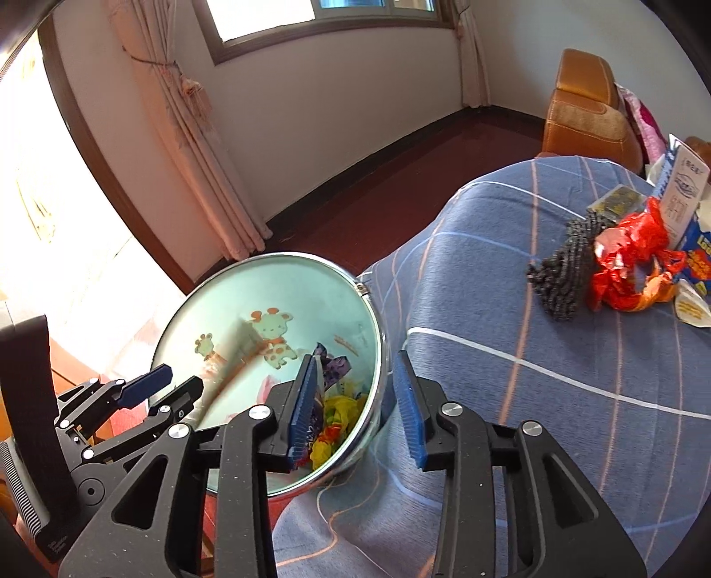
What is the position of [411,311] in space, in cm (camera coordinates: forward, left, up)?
(19.2, -4.3, -1.4)

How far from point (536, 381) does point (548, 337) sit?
0.04m

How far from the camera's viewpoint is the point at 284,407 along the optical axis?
8.6 centimetres

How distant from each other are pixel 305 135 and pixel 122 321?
1493mm

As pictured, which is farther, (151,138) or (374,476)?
(151,138)

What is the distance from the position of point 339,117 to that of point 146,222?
39.66 inches

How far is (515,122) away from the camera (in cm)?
181.8

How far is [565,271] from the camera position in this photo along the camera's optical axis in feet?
0.45

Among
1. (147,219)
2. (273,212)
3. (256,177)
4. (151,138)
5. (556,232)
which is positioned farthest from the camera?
(273,212)

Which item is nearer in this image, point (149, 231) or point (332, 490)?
point (332, 490)

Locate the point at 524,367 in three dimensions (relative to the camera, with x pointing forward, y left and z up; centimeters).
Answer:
(13.7, -10.4, -4.6)

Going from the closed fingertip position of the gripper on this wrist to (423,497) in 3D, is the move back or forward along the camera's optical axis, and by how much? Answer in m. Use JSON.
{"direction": "back", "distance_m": 0.021}

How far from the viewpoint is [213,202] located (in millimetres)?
842

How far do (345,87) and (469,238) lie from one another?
1313mm

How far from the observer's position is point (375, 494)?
156 millimetres

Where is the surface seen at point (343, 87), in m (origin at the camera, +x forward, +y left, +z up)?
(1.080, 0.042, 1.003)

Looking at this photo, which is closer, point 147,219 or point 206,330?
point 206,330

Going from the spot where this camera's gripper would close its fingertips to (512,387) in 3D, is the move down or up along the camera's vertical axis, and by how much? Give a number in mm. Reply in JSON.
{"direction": "down", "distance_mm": 19}

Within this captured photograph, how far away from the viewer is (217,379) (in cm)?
29.1

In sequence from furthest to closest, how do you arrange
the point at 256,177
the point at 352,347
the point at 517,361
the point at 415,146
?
the point at 415,146, the point at 256,177, the point at 352,347, the point at 517,361

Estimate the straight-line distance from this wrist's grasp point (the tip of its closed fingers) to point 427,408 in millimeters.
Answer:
54

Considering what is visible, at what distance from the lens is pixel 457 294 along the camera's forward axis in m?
0.18

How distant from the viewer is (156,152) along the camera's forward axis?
0.67m

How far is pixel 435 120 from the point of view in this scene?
1.69 m

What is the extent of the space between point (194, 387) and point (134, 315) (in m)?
1.56

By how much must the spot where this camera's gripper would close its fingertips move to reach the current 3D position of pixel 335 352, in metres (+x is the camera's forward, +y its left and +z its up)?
(0.228, 0.022, -0.044)

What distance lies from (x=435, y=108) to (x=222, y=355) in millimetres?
2092
